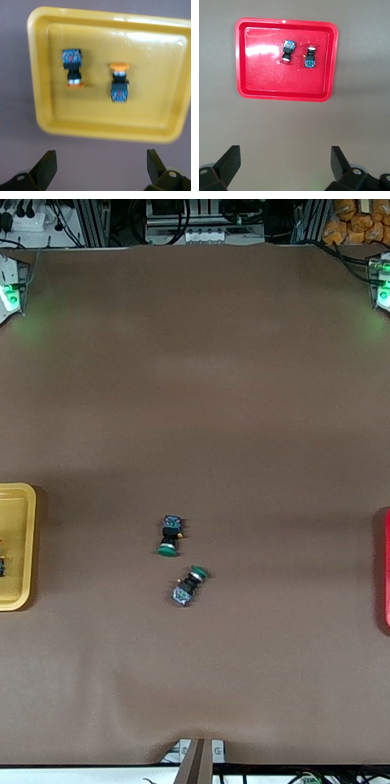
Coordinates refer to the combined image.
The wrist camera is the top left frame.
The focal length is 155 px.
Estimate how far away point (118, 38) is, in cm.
30.9
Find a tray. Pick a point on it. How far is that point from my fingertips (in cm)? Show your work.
Where the fingertips would meet: at (101, 152), depth: about 16.4 cm
Tray: at (158, 79), depth: about 33.7 cm
Forward = object depth - fingertip depth = 33.7 - 16.4 = 17.3 cm
Right of the fingertips: about 11.4 cm
Down from the fingertips: about -9.6 cm
Total distance = sqrt(forward^2 + right^2 + down^2) = sqrt(17.3^2 + 11.4^2 + (-9.6)^2) = 22.8 cm
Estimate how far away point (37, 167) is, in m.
0.117
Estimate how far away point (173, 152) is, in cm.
40.3
